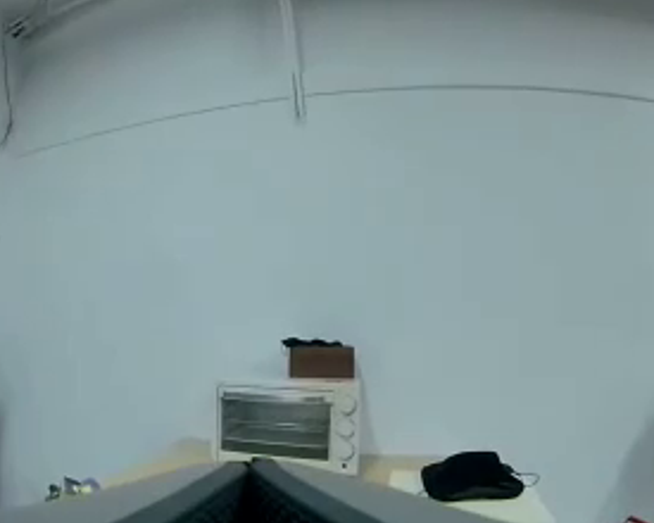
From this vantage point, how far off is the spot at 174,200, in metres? roughly 1.366 m
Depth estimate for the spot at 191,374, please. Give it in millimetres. roughly 1207 mm
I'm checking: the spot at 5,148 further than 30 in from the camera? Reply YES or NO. YES
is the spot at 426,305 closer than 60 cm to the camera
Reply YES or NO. NO
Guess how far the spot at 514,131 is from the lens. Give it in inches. roughly 52.8 in
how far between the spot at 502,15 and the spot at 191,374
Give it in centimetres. roughly 205.6 cm
